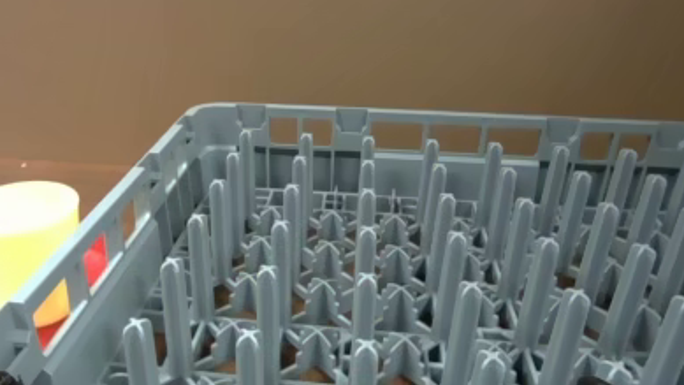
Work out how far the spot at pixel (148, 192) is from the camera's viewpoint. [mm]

405 millimetres

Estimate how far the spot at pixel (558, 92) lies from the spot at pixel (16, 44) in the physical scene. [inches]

22.7 inches

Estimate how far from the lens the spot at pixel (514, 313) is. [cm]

41.2 centimetres

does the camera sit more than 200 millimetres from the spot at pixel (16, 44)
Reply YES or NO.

YES

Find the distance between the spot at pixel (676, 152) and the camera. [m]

0.529 metres

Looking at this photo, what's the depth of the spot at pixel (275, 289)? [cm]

33.7 centimetres

